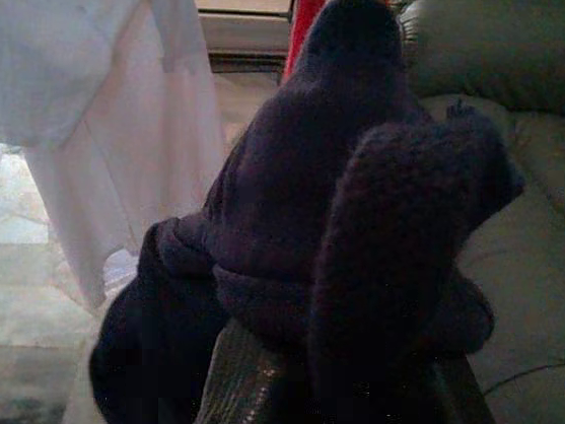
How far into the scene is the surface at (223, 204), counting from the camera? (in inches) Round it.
3 in.

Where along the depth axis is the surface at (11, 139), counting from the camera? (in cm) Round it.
55 cm.

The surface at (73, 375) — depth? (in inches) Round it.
31 in.

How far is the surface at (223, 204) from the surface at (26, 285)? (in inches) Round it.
40 in.

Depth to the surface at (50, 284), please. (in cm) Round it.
91 cm.

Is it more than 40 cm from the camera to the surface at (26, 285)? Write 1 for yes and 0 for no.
1

